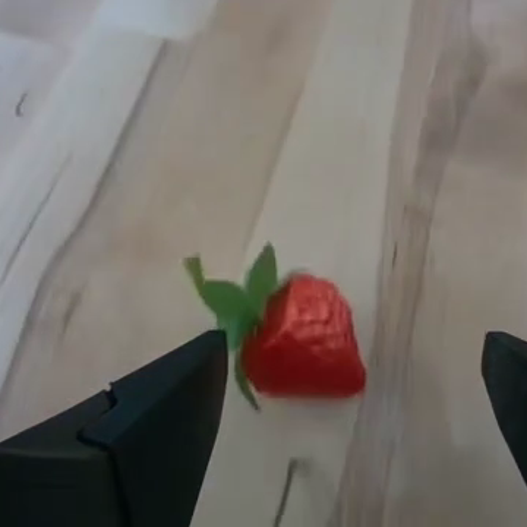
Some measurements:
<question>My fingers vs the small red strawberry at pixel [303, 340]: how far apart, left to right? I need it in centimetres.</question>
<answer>Maybe 1.3 centimetres to the left.</answer>
